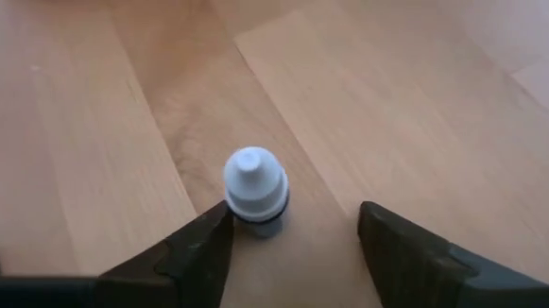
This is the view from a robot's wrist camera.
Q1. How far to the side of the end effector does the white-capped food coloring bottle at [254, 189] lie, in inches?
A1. left: 0.6 in

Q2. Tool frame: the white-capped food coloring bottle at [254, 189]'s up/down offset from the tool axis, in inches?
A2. up: 0.9 in

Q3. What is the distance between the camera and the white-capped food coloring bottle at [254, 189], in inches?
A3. 3.2 in

